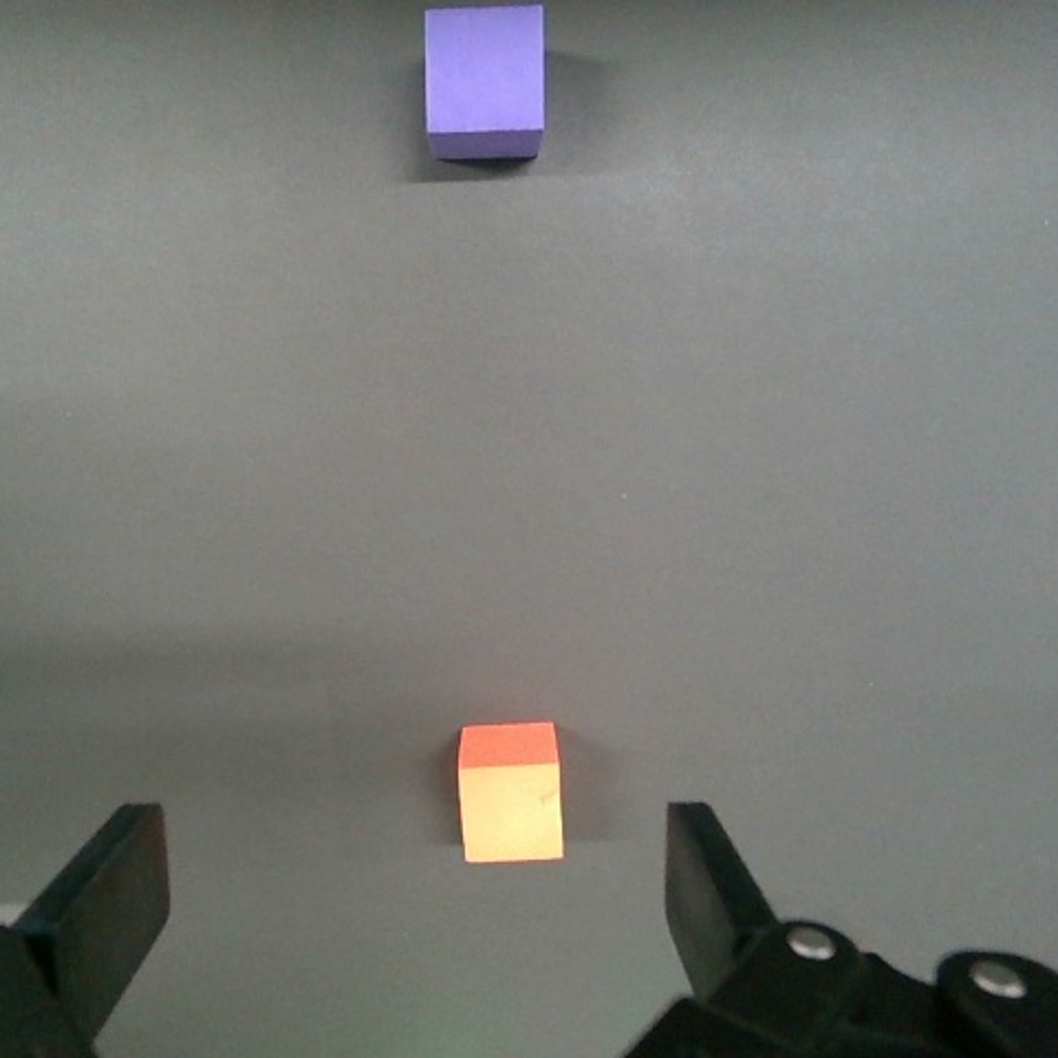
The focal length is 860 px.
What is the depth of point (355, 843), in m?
0.582
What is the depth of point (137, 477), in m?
0.542
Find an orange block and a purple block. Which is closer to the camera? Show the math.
Orange block: pixel (512, 796), depth ≈ 51.4 cm
Purple block: pixel (483, 80), depth ≈ 44.3 cm
Compare the depths: 44.3 < 51.4
Answer: purple block
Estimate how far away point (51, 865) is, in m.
0.597
